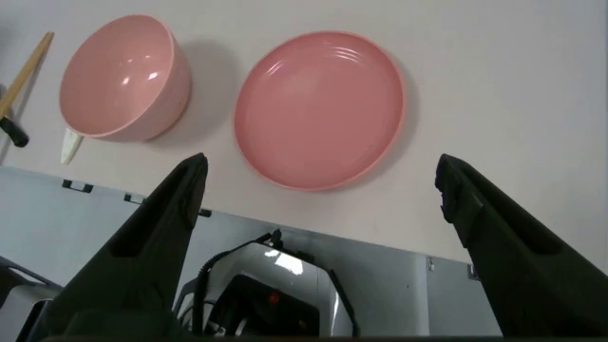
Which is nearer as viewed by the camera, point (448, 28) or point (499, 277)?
point (499, 277)

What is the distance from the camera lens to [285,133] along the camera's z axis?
33.2 cm

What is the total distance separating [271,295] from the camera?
2.785ft

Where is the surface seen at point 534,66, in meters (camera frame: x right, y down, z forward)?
(0.211, -0.096, 0.277)

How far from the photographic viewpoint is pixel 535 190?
9.91 inches

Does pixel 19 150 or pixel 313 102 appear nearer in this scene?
pixel 313 102

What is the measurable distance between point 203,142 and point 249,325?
0.665 m

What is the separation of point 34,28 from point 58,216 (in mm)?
1306

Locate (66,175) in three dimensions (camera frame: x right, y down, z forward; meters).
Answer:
(-0.314, 0.003, 0.411)

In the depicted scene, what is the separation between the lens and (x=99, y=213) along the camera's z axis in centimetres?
142.3

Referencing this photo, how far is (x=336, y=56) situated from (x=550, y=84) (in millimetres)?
196

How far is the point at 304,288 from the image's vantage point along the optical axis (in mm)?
829

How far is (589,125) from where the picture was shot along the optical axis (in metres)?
0.252

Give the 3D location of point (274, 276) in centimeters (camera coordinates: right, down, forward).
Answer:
(-7.6, 28.8, 86.1)

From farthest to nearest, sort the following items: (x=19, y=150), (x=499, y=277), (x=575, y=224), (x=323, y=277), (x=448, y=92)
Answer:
(x=323, y=277) > (x=19, y=150) > (x=448, y=92) > (x=575, y=224) > (x=499, y=277)

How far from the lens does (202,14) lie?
41.4 cm

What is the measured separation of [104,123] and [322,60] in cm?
26.6

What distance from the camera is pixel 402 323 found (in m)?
0.948

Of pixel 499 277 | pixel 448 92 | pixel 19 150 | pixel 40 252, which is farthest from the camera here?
pixel 40 252

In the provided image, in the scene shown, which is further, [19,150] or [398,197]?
[19,150]

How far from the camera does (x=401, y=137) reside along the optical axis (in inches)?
11.60

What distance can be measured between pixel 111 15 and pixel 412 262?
3.164 ft

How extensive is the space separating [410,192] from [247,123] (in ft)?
0.594
